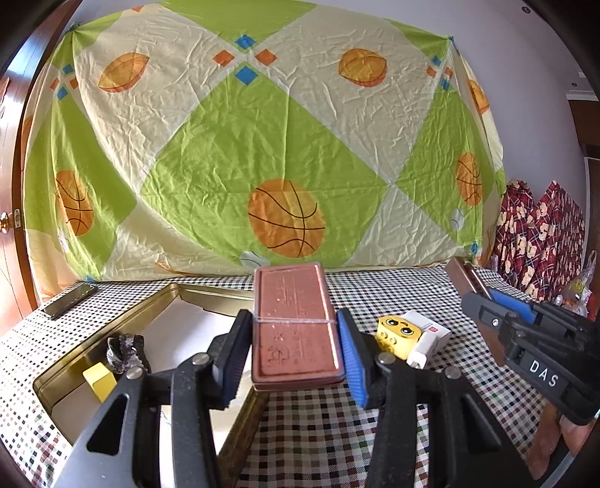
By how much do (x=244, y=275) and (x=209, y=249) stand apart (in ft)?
0.329

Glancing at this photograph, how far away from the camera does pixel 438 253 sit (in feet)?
1.775

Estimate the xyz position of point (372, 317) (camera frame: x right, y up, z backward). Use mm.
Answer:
(127, -97, -342)

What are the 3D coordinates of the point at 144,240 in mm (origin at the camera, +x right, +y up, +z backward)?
(-324, 35, -424)

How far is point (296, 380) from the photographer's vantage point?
0.297ft

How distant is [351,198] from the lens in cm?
46.2

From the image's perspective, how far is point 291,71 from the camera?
0.365m

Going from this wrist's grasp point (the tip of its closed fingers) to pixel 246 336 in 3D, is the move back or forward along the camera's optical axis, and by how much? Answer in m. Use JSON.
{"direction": "back", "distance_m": 0.029}

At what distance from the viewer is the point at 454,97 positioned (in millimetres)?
432

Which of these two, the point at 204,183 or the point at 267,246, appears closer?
the point at 204,183

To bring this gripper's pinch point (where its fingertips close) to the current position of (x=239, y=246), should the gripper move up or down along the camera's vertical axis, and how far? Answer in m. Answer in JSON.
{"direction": "up", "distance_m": 0.056}

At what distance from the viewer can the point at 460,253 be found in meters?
0.549

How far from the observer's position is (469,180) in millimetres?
498

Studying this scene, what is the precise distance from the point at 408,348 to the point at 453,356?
0.079 meters

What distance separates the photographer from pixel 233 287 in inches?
17.42

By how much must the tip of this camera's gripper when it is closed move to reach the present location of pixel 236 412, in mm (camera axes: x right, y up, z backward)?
(-51, -104, -36)

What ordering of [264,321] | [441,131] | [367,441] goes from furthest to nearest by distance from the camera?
[441,131] → [367,441] → [264,321]

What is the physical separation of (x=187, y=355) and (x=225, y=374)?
0.678ft

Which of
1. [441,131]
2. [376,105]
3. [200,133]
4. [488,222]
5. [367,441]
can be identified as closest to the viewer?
[367,441]

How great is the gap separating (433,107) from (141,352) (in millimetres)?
783

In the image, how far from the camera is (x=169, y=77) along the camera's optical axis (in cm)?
31.6

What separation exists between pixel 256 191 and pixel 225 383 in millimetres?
396

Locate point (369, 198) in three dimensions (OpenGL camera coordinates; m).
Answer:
(0.165, 0.126, -0.469)

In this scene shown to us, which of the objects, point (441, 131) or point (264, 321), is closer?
point (264, 321)

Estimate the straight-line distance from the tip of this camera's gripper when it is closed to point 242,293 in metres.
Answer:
0.201

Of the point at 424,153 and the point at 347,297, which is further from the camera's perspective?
the point at 424,153

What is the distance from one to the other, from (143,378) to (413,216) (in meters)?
0.577
